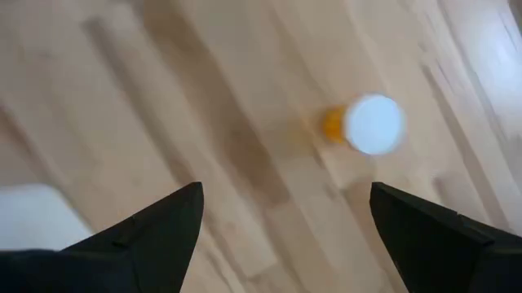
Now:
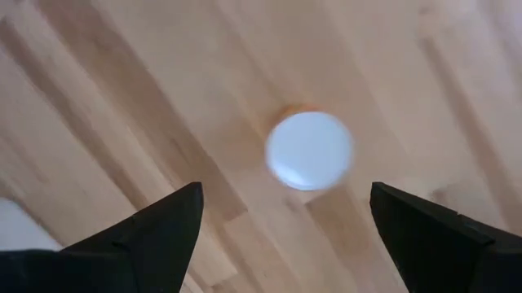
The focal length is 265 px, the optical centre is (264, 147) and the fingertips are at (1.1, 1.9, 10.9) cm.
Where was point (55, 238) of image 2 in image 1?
[90, 229]
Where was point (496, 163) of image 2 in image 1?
[475, 159]
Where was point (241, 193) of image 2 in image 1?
[288, 181]
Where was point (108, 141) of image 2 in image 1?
[171, 130]
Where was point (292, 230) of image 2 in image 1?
[329, 215]
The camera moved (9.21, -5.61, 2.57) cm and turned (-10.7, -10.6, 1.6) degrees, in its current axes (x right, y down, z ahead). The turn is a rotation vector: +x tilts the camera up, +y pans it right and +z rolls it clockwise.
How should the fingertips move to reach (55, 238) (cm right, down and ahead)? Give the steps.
In image 1: (90, 229)
Lens distortion: small
Without the rotation = (90, 229) rotated by (10.7, 10.6, -1.6) degrees = (159, 176)
Shift in x = 159 − 55 = 104 px
Pixels from centre = 159 − 264 = -105 px
Depth = (focal length × move right − pixels from centre × move ahead) ÷ shift = (265 × 9.21 − (-105) × 2.57) ÷ 104 = (2440.65 − (-269.85)) ÷ 104 = 2710.5 ÷ 104 = 26.1 cm
Right of the camera ≈ -20.9 cm
Down from the camera ≈ 9.1 cm
From the fingertips = (right, down, depth) − fingertips = (-20.9, 9.1, 26.1) − (1.1, 1.9, 10.9) = (-22.0, 7.2, 15.2) cm
Between the fingers? no
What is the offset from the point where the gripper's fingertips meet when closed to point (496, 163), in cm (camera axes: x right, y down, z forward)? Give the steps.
In image 1: (475, 159)
Lens distortion: small
Without the rotation = (475, 159) rotated by (10.7, 10.6, -1.6) degrees = (573, 99)
Shift in x = 573 − 496 = 77 px
Pixels from centre = 573 − 264 = 309 px
Depth = (focal length × move right − pixels from centre × move ahead) ÷ shift = (265 × 9.21 − 309 × 2.57) ÷ 77 = (2440.65 − 794.13) ÷ 77 = 1646.52 ÷ 77 = 21.4 cm
Right of the camera ≈ 19.0 cm
Down from the camera ≈ 1.3 cm
From the fingertips = (right, down, depth) − fingertips = (19.0, 1.3, 21.4) − (1.1, 1.9, 10.9) = (17.9, -0.6, 10.5) cm
Between the fingers? no
